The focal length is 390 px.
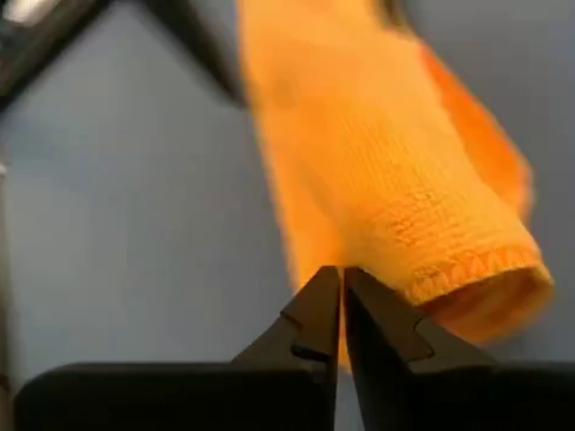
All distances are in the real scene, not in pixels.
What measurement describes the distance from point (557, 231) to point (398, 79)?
0.073m

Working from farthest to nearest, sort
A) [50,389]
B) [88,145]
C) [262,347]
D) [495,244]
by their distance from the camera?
1. [88,145]
2. [495,244]
3. [262,347]
4. [50,389]

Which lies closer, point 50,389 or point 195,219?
point 50,389

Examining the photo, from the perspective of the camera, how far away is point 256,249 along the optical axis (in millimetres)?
191

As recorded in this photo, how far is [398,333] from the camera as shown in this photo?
67 millimetres

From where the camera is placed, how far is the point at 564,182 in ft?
0.433

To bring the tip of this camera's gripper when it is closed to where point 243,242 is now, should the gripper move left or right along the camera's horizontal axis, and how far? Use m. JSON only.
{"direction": "left", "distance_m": 0.037}

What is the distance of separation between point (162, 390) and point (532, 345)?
119 millimetres

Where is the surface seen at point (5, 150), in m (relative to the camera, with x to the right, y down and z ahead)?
(-0.295, -0.068, 0.419)

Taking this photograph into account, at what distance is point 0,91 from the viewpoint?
17.66 inches

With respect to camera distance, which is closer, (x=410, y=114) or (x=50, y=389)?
(x=50, y=389)

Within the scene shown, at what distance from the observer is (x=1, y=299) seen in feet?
0.899

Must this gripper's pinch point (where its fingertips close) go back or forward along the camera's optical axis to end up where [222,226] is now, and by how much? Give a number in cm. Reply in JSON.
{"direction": "forward", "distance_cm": 10.3}

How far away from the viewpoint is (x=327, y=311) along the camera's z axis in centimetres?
7.6

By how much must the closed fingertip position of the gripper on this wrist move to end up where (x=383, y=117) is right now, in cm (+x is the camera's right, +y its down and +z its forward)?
(1.4, -4.9, 0.9)

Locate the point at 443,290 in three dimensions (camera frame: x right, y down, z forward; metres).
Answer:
(0.037, 0.018, 0.091)

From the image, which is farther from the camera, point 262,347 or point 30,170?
point 30,170

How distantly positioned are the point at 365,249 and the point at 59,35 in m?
0.491

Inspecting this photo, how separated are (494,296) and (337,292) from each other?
0.050 meters

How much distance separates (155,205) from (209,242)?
0.201 feet

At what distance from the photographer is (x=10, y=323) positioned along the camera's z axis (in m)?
0.258

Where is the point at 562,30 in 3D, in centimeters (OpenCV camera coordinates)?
(11.8, -7.9, 16.2)

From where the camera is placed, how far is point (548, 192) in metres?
0.133

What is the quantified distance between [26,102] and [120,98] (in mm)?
194

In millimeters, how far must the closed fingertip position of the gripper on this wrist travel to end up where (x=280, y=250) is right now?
77

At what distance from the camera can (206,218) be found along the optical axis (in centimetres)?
22.1

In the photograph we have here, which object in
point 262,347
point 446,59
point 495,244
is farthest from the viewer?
point 446,59
